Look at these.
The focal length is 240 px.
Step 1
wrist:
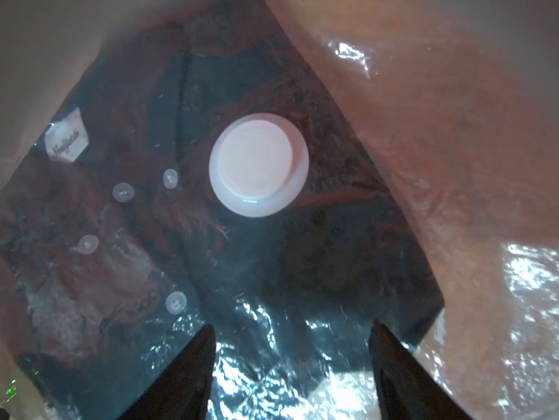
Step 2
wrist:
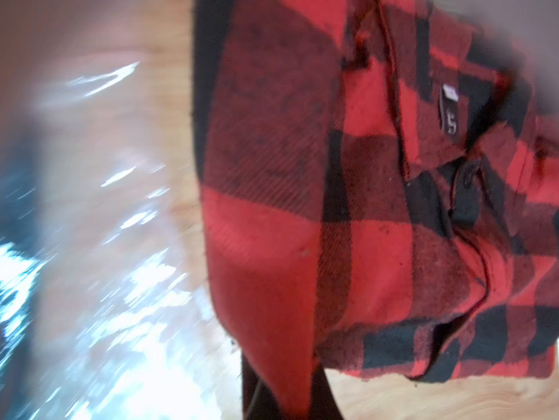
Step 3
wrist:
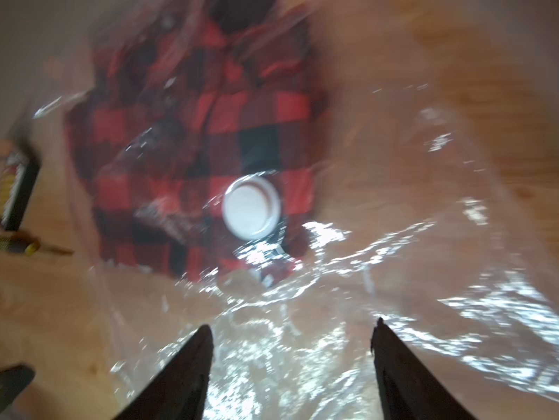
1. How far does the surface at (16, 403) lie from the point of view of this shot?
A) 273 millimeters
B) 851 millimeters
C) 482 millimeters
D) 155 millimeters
C
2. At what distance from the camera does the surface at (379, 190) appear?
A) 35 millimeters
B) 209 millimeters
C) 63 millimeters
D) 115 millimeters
B
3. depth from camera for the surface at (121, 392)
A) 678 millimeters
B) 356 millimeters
B
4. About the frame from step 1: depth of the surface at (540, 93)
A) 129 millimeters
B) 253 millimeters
A
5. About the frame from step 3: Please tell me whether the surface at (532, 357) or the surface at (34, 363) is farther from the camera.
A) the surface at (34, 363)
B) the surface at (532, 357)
A
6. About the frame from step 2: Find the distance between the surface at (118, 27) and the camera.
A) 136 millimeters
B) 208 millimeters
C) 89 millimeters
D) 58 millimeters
B
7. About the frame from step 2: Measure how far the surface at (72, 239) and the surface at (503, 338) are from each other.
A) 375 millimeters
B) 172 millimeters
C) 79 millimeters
A
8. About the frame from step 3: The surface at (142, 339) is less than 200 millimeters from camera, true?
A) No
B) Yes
A
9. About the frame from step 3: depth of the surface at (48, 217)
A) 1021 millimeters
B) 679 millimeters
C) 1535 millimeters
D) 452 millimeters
D
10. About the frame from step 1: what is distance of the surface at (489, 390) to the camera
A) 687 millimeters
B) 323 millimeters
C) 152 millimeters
C
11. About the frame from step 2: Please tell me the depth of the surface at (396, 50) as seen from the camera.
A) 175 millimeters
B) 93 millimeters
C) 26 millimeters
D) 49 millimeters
A
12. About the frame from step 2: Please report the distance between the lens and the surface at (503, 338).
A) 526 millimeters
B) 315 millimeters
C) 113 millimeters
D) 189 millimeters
D
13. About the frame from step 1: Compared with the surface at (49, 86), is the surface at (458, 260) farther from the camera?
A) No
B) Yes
A
